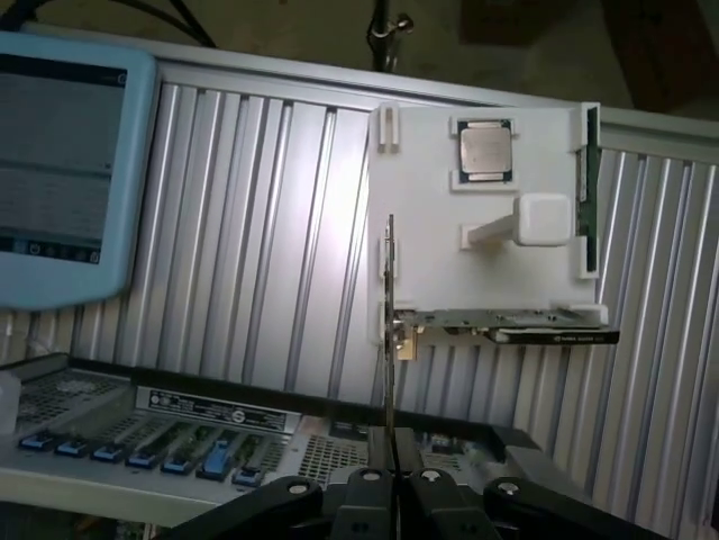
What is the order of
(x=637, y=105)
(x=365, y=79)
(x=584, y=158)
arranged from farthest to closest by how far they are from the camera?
1. (x=637, y=105)
2. (x=365, y=79)
3. (x=584, y=158)

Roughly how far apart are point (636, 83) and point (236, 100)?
124.5 cm

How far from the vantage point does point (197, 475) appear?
0.248 m

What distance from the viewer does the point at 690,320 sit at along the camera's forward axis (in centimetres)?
39.0

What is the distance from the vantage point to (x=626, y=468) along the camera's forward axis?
391 mm

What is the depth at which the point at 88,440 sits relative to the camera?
265 mm

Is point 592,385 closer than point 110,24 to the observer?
Yes

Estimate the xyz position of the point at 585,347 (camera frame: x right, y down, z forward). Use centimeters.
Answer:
(20.3, 6.4, 39.2)

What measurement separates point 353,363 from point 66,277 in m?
0.250

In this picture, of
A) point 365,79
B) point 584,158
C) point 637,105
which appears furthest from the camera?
point 637,105

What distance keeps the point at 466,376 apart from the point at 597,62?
1.237 metres

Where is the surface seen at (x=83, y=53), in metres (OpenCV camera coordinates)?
(-0.228, -0.184, 0.363)

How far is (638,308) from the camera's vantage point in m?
0.391

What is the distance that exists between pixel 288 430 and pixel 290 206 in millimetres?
194

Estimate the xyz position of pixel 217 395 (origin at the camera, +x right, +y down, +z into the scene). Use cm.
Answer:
(-12.2, 10.4, 38.0)

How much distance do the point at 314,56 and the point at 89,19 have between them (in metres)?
0.654

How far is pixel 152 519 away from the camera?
22.5 centimetres

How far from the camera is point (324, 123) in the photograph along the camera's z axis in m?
0.396

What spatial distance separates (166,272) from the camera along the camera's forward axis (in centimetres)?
39.5

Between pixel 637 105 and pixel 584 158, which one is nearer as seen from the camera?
pixel 584 158

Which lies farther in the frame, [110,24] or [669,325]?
[110,24]

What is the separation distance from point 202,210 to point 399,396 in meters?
0.243

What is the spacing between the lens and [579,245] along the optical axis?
367mm
